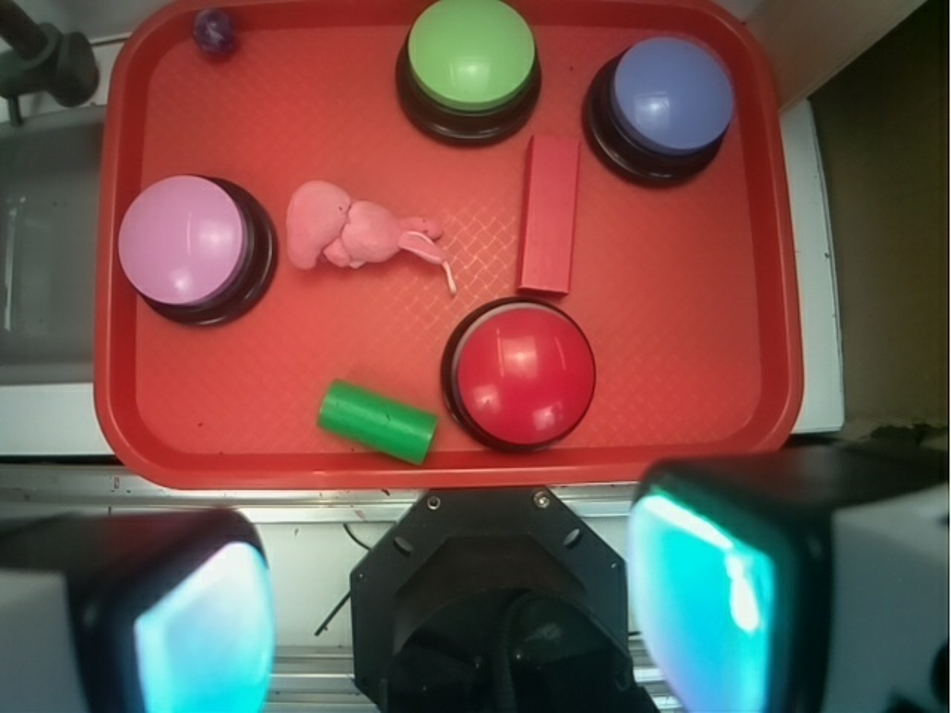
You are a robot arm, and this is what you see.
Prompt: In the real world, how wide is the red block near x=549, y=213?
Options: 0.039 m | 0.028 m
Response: 0.028 m

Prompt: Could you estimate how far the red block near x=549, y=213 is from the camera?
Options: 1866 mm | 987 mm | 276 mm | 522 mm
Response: 276 mm

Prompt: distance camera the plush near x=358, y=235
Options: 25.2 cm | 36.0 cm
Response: 25.2 cm

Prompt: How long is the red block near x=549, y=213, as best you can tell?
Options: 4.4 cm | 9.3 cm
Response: 9.3 cm

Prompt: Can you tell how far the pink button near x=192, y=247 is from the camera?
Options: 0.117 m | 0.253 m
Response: 0.253 m

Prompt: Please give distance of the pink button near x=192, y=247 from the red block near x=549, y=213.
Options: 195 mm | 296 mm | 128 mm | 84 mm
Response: 195 mm

